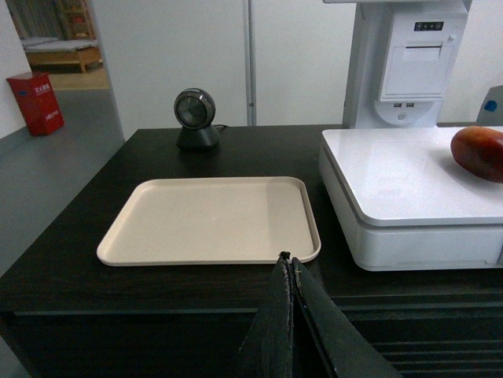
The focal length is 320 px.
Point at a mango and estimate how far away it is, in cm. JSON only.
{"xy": [479, 153], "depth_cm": 39.3}
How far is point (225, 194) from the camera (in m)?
0.563
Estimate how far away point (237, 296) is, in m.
0.372
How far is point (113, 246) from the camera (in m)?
0.447
